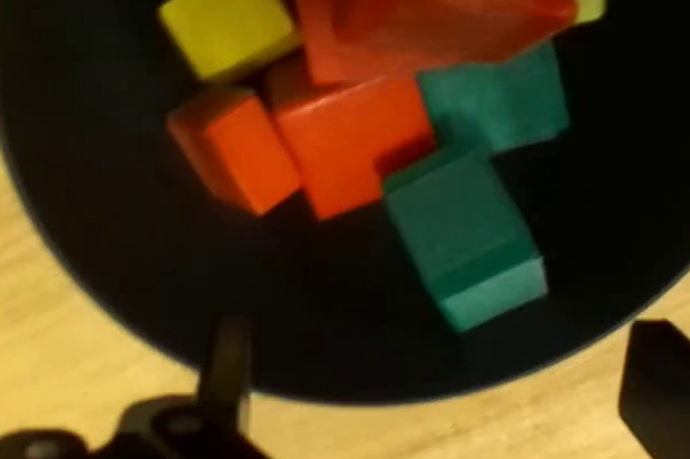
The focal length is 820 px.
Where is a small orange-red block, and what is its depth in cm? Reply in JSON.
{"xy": [243, 152], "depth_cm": 20.3}
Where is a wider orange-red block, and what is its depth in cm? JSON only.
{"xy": [359, 146], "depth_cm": 21.1}
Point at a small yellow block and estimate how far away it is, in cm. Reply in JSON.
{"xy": [230, 20], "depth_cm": 20.0}
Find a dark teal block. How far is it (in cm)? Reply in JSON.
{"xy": [504, 100], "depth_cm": 20.9}
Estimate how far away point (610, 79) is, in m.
0.218
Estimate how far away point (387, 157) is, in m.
0.214
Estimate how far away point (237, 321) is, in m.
0.155
